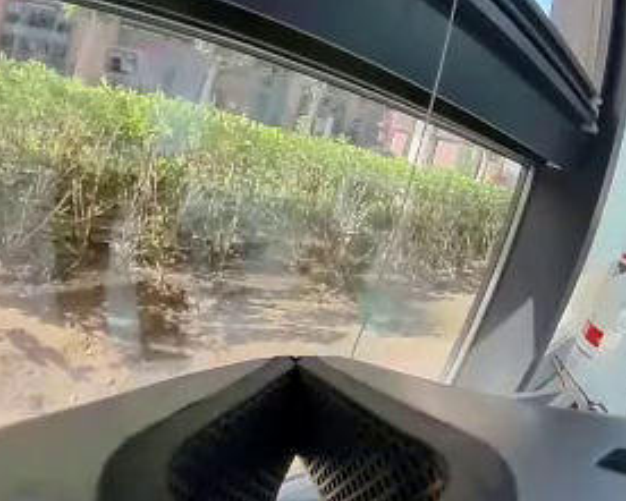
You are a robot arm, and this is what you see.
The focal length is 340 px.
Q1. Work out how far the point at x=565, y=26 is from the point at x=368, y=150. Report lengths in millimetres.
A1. 425 millimetres

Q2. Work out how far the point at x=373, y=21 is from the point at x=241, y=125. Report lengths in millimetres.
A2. 191 millimetres

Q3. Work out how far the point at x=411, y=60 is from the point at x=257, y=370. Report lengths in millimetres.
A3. 213 millimetres

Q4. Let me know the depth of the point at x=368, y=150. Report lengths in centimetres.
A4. 42 centimetres

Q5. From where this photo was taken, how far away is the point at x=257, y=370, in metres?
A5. 0.10 metres

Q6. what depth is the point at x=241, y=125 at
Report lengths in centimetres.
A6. 33 centimetres

